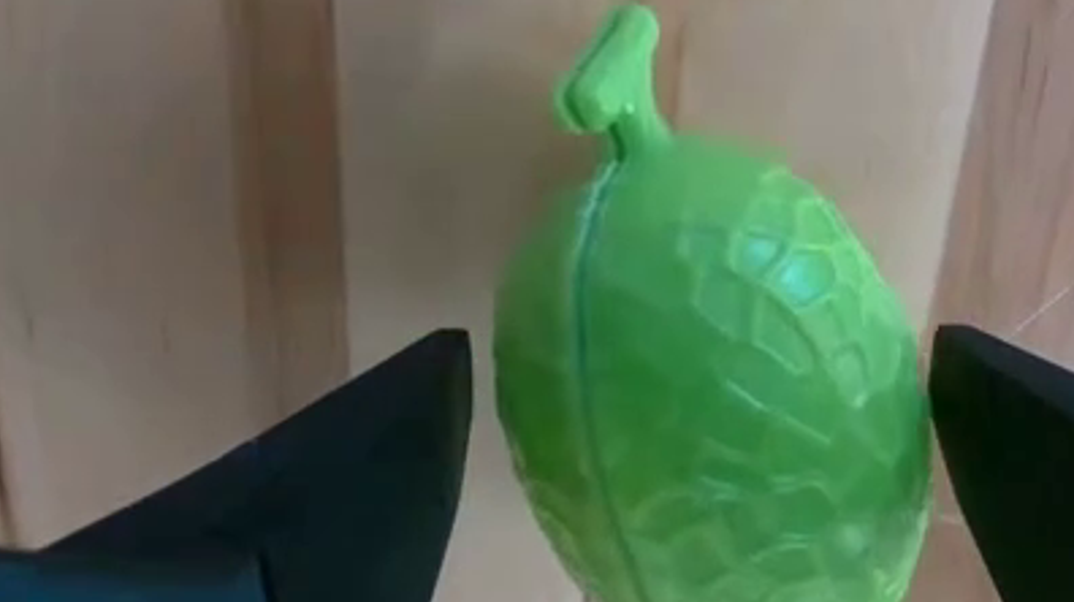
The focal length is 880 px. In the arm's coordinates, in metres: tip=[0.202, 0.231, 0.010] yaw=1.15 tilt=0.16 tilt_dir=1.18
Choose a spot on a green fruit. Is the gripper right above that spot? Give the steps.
Green fruit: at (709, 413)
Where the gripper would land: (707, 364)
Gap right in the picture ≈ -0.004 m
Gap up in the picture ≈ 0.005 m, ignoring height (the point only appears below the landing spot because of the viewpoint)
Picture right, in the arm's axes = (cos(yaw), sin(yaw)) = (cos(1.15), sin(1.15)) = (0.408, 0.913)
Picture up, in the arm's axes = (-sin(yaw), cos(yaw)) = (-0.913, 0.408)
Move = gap right * picture right + gap up * picture up = -0.004 * (0.408, 0.913) + 0.005 * (-0.913, 0.408) = (-0.006, -0.002) m
Goal = tip + move = (0.202, 0.231) + (-0.006, -0.002) = (0.196, 0.229) m
Length of the move = sqrt((-0.006)^2 + (-0.002)^2) = 0.006 m
Lined up (within 0.02 m)? 0.006 < 0.02, so yes
